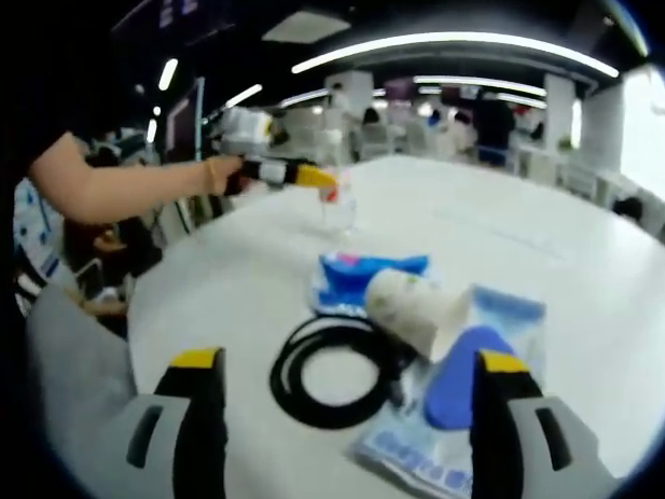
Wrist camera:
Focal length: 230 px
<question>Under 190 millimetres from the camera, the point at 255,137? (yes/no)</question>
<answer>No</answer>
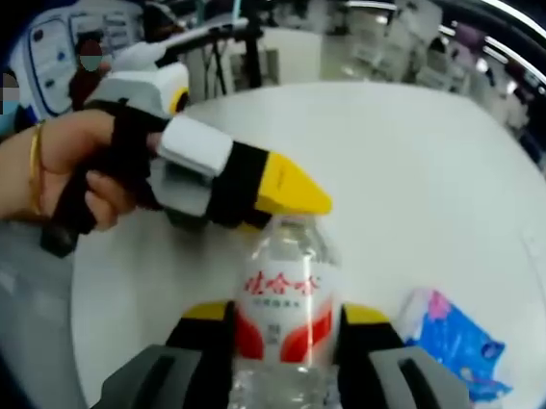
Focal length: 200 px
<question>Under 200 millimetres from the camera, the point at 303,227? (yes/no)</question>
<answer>Yes</answer>
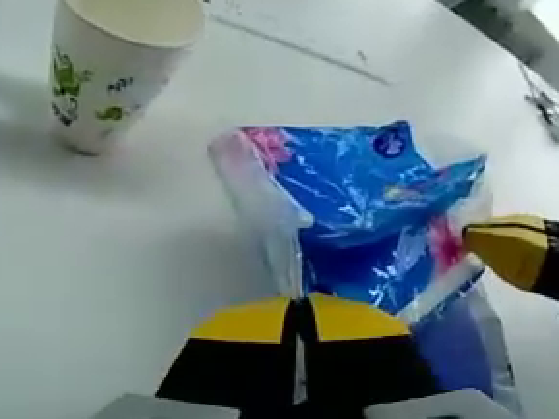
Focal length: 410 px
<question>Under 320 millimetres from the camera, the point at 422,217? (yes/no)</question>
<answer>Yes</answer>
